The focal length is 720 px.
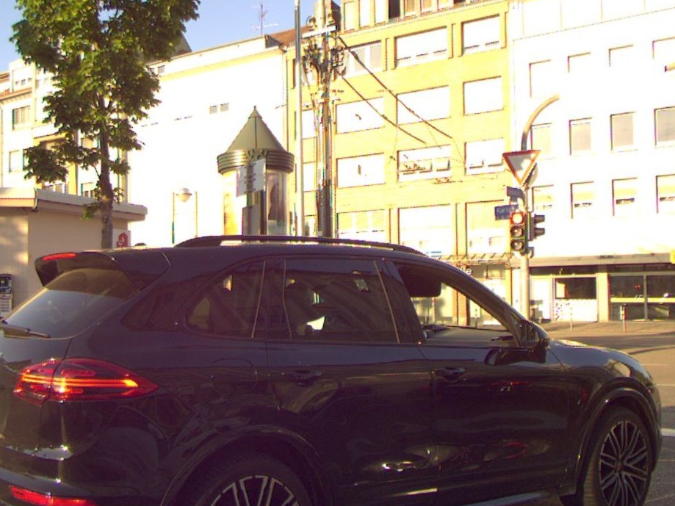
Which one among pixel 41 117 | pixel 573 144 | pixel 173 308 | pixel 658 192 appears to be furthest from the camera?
pixel 573 144

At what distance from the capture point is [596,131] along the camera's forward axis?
38.0 meters

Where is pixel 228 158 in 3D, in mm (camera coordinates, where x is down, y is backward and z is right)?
(-1938, -15234, -2345)

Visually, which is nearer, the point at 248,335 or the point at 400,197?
the point at 248,335

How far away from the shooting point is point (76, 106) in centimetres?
1156

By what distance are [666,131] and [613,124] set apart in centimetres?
332

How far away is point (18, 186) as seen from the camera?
1695 centimetres

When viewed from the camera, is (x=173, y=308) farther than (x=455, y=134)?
No

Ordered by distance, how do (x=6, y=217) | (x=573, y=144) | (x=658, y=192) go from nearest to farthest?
(x=6, y=217) < (x=658, y=192) < (x=573, y=144)

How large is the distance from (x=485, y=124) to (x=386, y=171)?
5.76 metres

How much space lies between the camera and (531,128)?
1650 inches

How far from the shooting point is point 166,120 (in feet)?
162

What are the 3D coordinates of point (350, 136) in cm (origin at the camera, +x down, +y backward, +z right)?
(-658, -4338, 63)

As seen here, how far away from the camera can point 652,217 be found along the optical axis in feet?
121

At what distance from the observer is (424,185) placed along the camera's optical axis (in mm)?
41470

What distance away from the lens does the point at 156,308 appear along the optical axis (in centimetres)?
302

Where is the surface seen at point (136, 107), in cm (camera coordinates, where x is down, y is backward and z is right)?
(-218, -1097, -312)

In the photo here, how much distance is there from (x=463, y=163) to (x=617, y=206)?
7729 millimetres

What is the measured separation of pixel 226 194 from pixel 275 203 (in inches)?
41.5

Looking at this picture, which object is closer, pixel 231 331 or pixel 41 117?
pixel 231 331

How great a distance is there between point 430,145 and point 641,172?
33.9 ft

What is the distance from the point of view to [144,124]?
50054 millimetres

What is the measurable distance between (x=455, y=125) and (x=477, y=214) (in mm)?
4789
